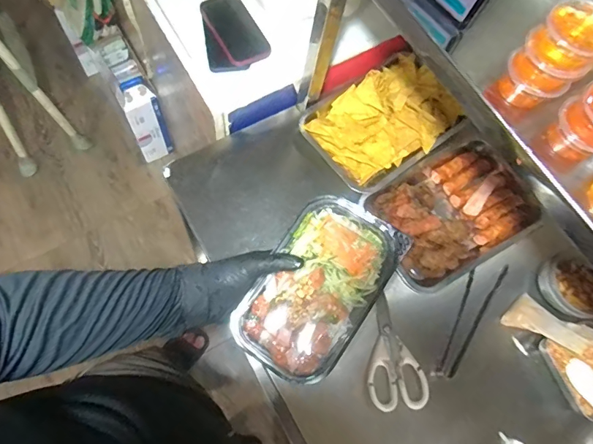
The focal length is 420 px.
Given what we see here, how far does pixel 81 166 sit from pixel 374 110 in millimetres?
1284

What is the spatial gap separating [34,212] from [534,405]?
1621mm

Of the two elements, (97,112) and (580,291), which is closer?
(580,291)

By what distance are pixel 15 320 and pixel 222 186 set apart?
1.509 ft

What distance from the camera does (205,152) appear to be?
821 millimetres

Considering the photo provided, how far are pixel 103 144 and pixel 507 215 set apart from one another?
148.7 centimetres

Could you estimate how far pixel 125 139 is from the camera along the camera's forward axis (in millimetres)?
1667

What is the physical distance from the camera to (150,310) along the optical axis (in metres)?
0.441

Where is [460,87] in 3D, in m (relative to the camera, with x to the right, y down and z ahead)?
(0.192, -0.158, 0.513)

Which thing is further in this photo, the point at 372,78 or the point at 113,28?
the point at 113,28

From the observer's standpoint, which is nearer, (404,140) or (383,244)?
(383,244)

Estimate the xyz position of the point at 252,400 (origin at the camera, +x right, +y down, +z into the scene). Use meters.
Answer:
(-0.150, 0.605, 1.407)

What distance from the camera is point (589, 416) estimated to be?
0.698 metres

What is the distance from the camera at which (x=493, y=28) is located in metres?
0.596

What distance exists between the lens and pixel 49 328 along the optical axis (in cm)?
36.8

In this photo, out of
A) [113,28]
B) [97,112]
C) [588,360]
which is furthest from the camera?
[97,112]

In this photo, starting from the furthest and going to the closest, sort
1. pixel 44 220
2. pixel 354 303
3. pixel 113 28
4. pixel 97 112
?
pixel 97 112 → pixel 44 220 → pixel 113 28 → pixel 354 303

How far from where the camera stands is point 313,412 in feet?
2.297

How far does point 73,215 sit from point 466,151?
1.372 m

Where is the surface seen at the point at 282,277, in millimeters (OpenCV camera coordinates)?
(-17, 65, 493)

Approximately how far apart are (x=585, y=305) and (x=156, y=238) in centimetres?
130.0

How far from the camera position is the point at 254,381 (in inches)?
56.16

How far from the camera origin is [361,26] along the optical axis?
2.844ft
